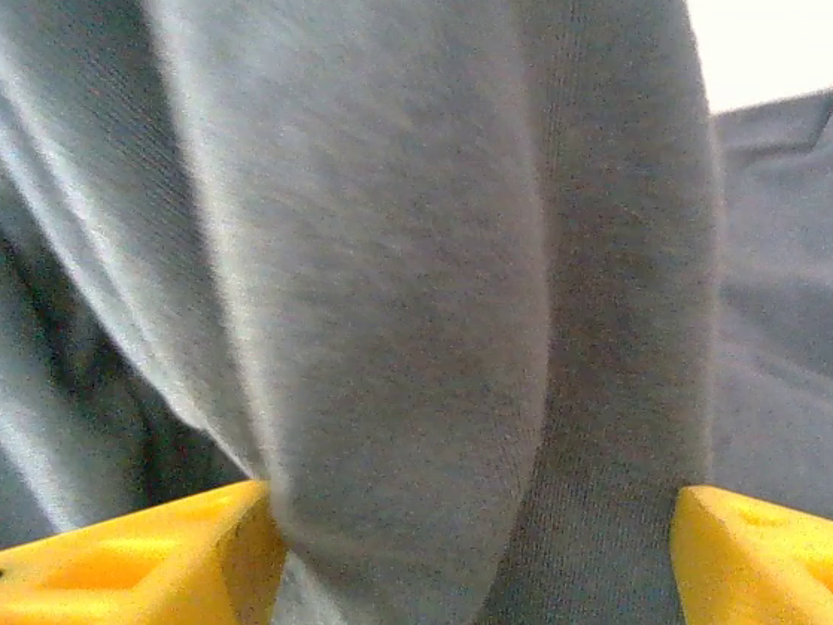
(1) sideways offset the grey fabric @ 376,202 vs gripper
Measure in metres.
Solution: left 0.012 meters
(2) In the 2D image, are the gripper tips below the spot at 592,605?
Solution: no
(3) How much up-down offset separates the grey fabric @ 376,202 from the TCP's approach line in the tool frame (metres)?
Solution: up 0.053 meters
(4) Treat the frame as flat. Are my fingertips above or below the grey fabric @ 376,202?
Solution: below
